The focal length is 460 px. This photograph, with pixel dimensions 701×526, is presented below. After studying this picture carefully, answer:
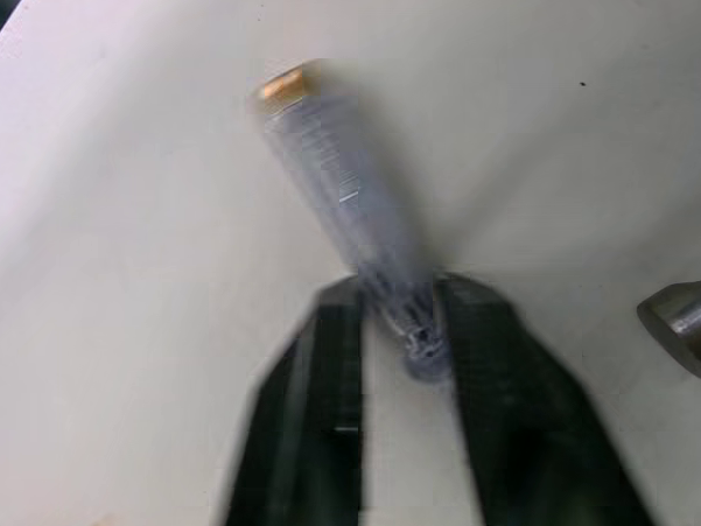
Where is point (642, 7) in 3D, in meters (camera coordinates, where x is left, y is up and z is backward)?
(-0.054, 0.047, -0.082)

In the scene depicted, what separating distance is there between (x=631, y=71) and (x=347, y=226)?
6.2cm

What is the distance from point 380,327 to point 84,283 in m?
0.07

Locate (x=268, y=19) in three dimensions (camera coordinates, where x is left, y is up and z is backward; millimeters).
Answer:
(16, 46, -86)

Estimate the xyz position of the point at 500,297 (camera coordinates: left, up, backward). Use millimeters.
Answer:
(-27, -6, -83)

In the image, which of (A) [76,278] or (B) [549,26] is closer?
(B) [549,26]

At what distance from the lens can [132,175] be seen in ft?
0.32

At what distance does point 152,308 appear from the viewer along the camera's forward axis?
10.6 cm

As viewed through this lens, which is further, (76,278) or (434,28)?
(76,278)

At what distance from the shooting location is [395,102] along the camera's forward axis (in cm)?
9.0

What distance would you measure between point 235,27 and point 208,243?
44 millimetres

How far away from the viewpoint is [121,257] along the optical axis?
0.10 meters

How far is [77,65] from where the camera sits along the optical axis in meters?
0.09

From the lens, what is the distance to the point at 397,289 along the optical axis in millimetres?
94

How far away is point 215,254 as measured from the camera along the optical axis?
0.330ft

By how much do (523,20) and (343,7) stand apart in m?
0.03

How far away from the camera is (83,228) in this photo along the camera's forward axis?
0.10 metres

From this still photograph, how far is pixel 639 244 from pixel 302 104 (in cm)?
7.5

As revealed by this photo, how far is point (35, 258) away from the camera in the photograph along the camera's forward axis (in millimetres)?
104

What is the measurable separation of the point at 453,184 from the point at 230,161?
0.05 m
